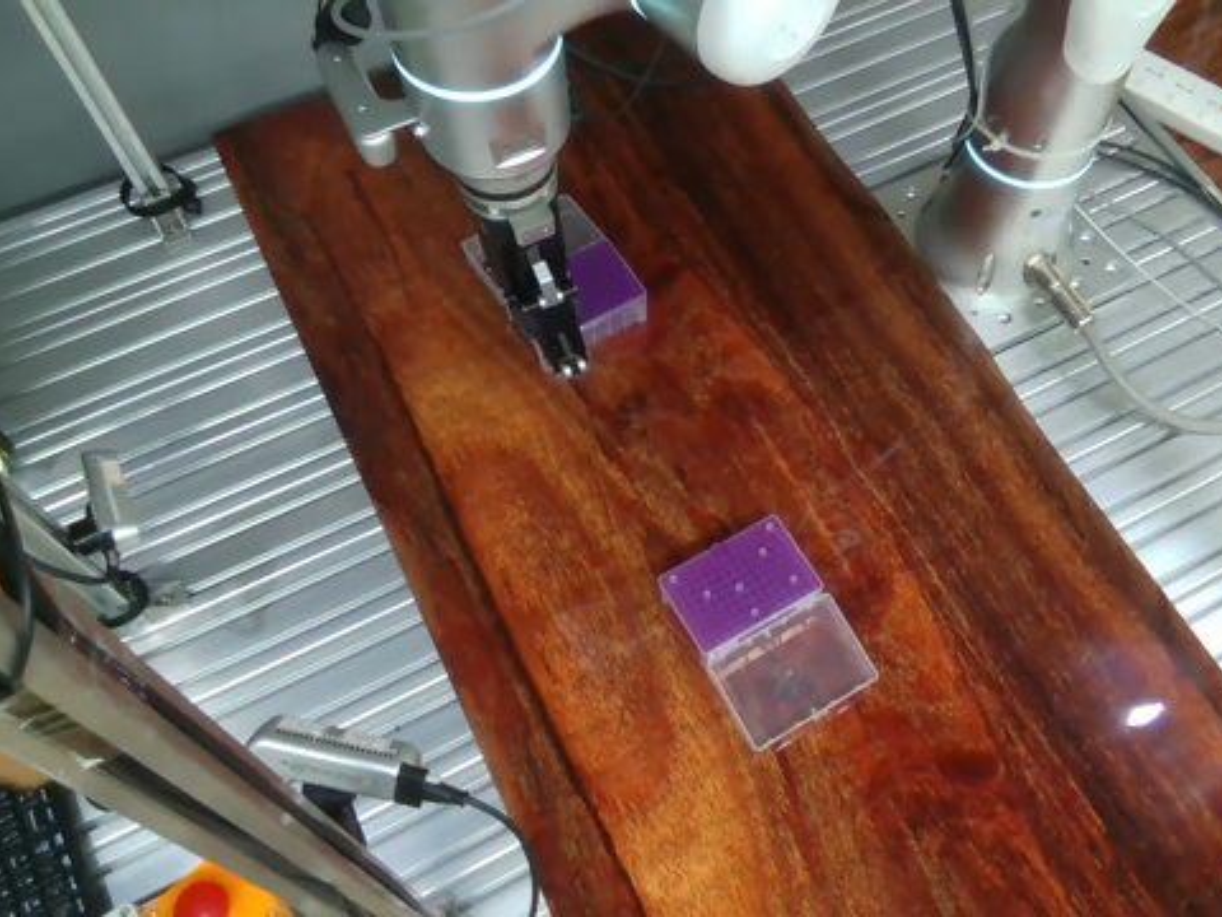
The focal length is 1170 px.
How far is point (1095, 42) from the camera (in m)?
0.917
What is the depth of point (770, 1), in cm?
60.8
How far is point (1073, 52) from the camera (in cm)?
93.5
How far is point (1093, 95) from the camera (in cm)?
98.5
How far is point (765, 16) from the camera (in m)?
0.613
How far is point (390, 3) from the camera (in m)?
0.628
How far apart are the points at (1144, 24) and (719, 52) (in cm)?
46.7
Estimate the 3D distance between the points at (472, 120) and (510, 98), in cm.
2.6
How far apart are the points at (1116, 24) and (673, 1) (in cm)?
43.9
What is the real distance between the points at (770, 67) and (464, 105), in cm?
18.3
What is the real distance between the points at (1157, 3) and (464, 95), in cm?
55.9
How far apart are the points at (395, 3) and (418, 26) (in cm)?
1.6
